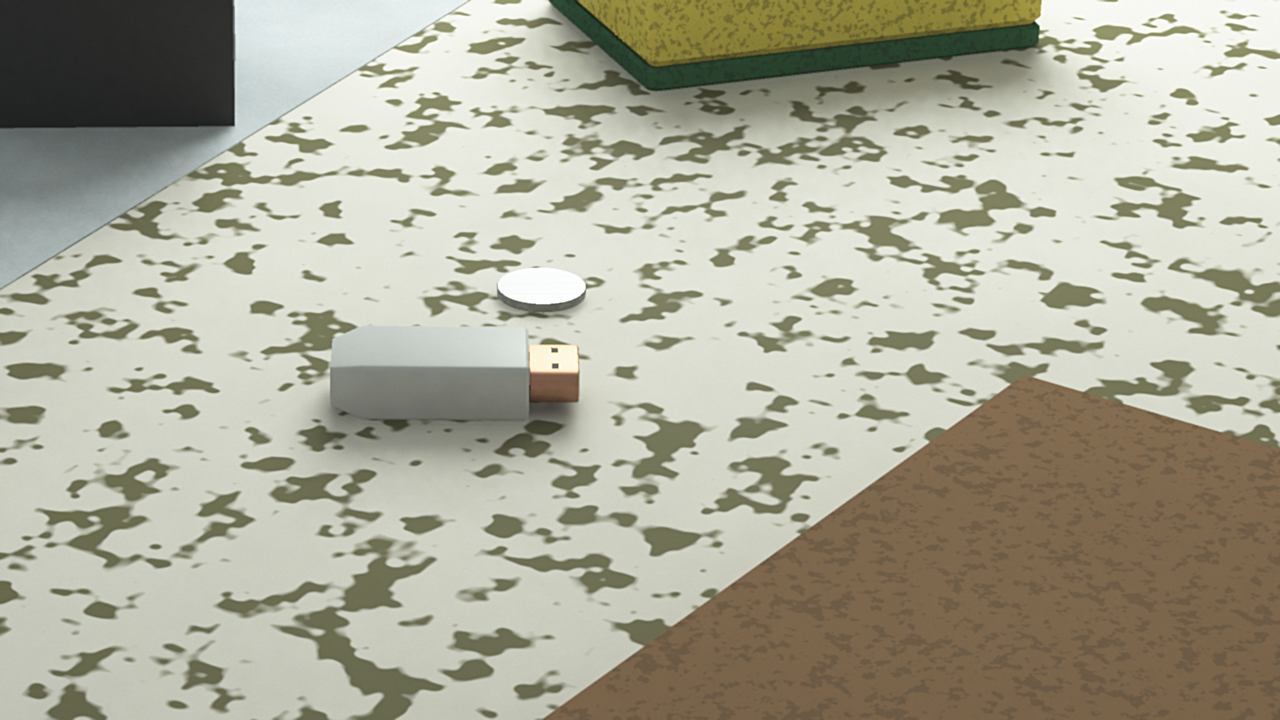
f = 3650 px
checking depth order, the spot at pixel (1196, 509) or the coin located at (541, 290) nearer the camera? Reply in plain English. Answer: Measured from the camera, the closer of the spot at pixel (1196, 509) and the coin located at (541, 290) is the spot at pixel (1196, 509).
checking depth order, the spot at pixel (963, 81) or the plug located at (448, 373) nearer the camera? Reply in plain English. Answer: Measured from the camera, the closer of the spot at pixel (963, 81) and the plug located at (448, 373) is the plug located at (448, 373).
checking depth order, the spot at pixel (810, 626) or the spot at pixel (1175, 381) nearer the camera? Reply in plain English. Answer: Measured from the camera, the closer of the spot at pixel (810, 626) and the spot at pixel (1175, 381) is the spot at pixel (810, 626).
